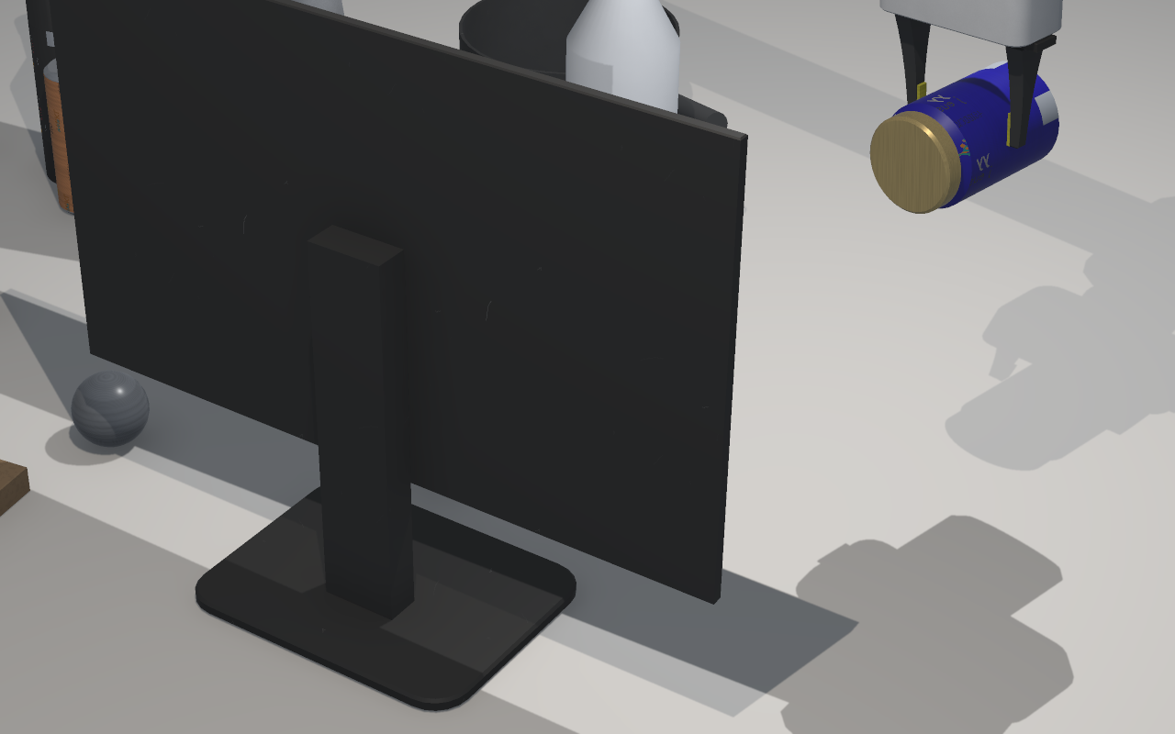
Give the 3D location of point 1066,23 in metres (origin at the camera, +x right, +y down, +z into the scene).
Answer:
(0.497, -0.357, 2.398)

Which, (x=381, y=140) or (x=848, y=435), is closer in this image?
(x=381, y=140)

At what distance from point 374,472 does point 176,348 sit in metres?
0.190

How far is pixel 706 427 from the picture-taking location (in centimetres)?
133.4

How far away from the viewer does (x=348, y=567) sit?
153.0 cm

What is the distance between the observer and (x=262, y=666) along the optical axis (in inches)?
59.17

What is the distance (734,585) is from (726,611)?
0.029m

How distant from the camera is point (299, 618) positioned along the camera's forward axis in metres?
1.529

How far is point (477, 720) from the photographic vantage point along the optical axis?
146.2 centimetres

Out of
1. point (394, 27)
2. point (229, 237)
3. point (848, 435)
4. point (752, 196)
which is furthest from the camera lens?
point (394, 27)

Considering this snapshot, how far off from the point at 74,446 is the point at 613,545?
1.624 ft

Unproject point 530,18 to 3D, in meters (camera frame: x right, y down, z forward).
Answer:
(-0.054, -0.329, 2.179)

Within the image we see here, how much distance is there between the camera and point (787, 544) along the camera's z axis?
1625 mm

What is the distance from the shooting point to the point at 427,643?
4.953 feet

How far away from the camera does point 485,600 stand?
1.549m

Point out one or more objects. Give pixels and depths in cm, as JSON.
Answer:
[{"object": "monitor", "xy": [412, 314], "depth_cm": 142.7}]

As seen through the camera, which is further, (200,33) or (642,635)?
(642,635)

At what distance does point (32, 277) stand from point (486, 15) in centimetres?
49.9
